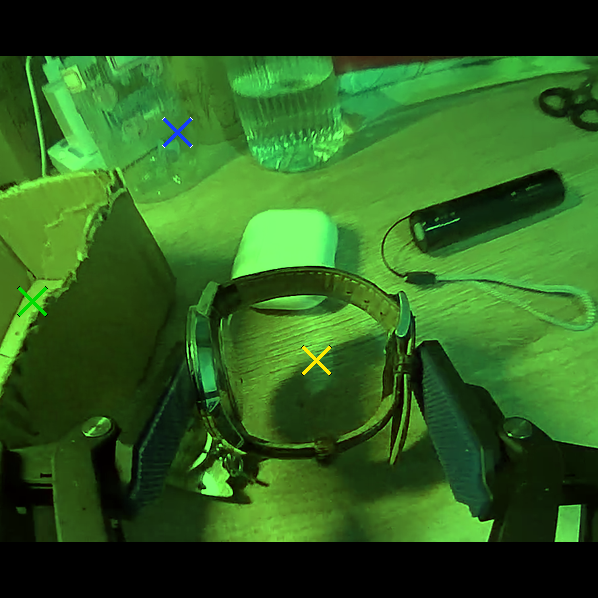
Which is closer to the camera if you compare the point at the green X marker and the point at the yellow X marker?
The point at the yellow X marker.
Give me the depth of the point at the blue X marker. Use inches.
Roughly 8.8 in.
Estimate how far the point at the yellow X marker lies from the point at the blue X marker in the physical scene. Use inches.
Roughly 6.3 in.
